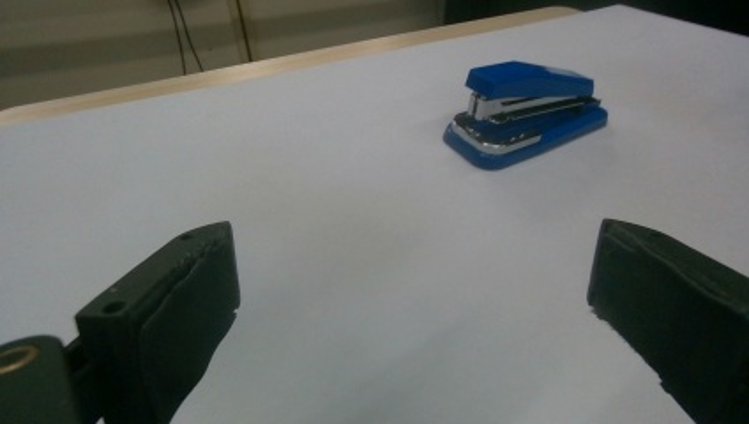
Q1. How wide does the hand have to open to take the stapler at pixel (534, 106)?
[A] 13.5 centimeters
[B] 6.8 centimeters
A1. [B]

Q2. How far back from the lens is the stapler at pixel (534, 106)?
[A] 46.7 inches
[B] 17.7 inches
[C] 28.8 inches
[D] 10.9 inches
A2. [D]

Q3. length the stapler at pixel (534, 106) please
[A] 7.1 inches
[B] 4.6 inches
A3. [B]

